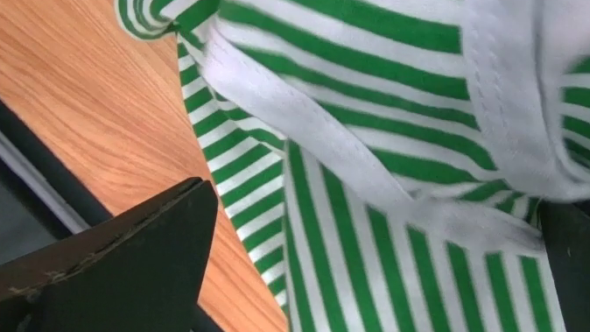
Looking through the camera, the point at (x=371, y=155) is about 14 centimetres away.
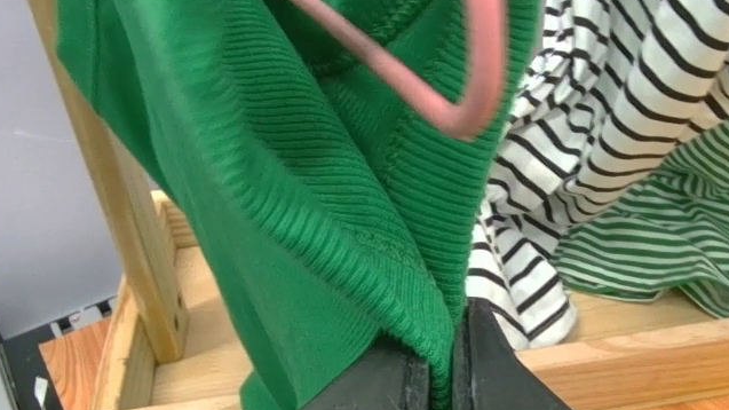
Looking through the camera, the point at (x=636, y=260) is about 51 centimetres away.
